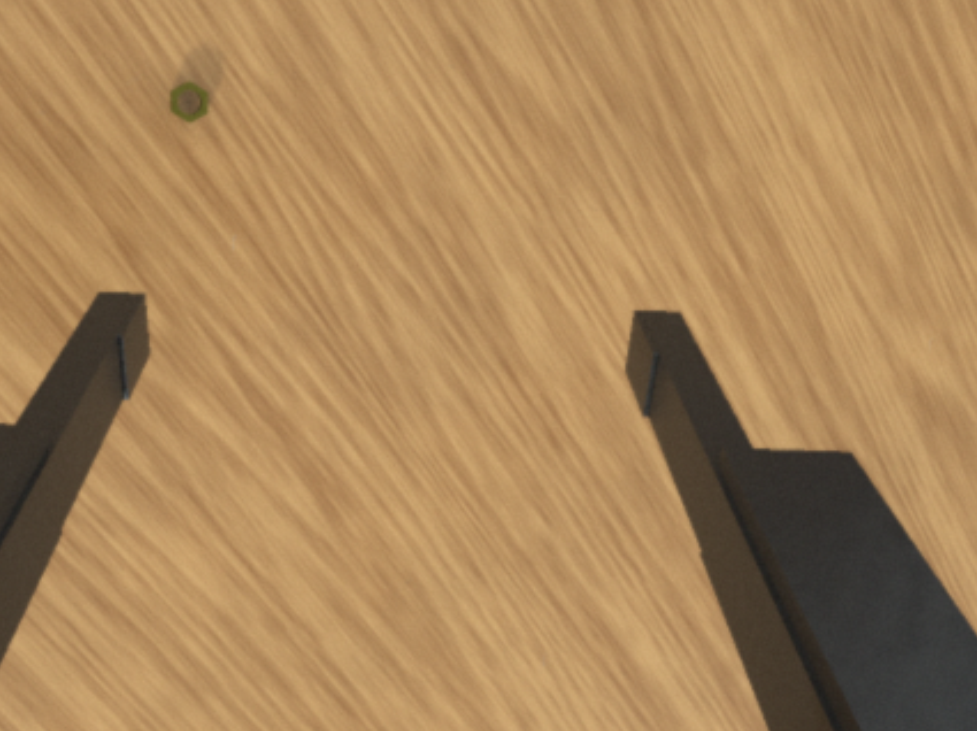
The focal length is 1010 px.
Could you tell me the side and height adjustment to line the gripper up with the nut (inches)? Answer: You'd go 2.0 inches left and 0.5 inches up.
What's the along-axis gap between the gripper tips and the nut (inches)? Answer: Estimated 4.3 inches.
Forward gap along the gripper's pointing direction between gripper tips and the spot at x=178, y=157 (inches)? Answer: Something like 4.2 inches.
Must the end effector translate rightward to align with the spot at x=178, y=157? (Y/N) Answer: N.
